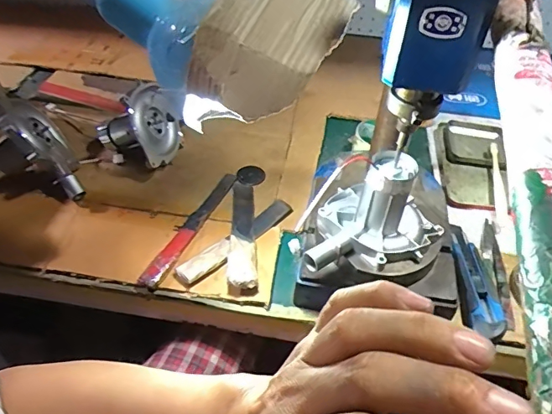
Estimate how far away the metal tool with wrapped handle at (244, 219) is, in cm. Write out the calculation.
Opposite edges: (249, 165), (240, 289)
Real size ≈ 18.1 cm
Size in the image = sqrt((249 - 240)^2 + (289 - 165)^2) = 124 px
Focal length ≈ 470 px
Distance from the camera = focal length * real size / size in the image = 470 * 18.1 / 124 = 68.6 cm
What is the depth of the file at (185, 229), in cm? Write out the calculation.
Opposite edges: (235, 175), (144, 285)
Real size ≈ 20.6 cm
Size in the image = sqrt((235 - 144)^2 + (285 - 175)^2) = 143 px
Distance from the camera = focal length * real size / size in the image = 470 * 20.6 / 143 = 67.7 cm
